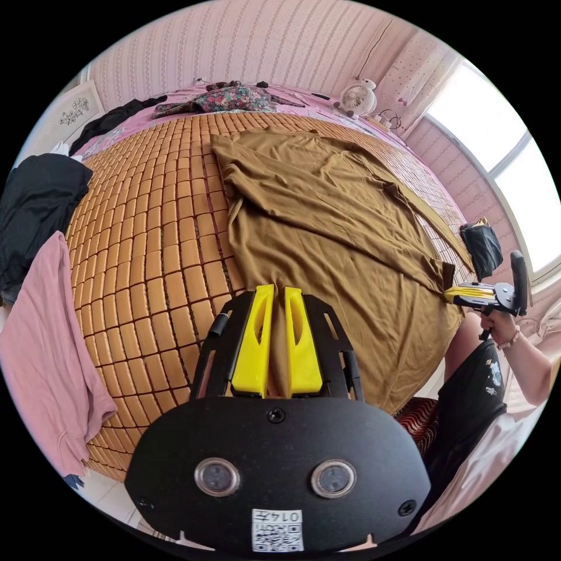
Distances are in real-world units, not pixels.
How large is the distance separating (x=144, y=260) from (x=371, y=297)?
0.32 m

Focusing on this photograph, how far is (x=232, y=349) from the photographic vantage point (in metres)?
0.07

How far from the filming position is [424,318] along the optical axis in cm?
23.7

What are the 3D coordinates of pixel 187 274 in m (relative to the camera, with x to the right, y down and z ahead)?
(-0.113, -0.013, 0.174)

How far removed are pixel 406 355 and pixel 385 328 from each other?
0.217ft

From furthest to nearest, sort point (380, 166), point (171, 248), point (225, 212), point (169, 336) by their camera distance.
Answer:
point (380, 166)
point (225, 212)
point (171, 248)
point (169, 336)

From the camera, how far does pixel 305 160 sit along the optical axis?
30.1 centimetres

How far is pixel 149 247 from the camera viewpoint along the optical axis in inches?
6.85

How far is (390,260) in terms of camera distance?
0.25 metres

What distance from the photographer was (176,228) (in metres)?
0.19

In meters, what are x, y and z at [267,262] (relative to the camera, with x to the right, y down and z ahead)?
(-0.020, -0.029, 0.202)

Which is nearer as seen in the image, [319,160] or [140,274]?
[140,274]

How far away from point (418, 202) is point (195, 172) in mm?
647

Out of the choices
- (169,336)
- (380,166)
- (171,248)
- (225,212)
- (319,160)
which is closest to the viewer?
(169,336)

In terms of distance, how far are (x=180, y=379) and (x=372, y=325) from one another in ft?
0.81

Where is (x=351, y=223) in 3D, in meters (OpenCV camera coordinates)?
(0.116, -0.107, 0.257)

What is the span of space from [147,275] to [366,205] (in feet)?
1.30

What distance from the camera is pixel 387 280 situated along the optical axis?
0.779ft

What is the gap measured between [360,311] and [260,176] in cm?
27.0

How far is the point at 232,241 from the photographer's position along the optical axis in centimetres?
19.8

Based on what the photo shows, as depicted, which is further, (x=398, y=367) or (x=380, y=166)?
(x=380, y=166)

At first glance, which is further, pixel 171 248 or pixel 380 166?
pixel 380 166

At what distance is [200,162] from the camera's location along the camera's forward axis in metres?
0.24
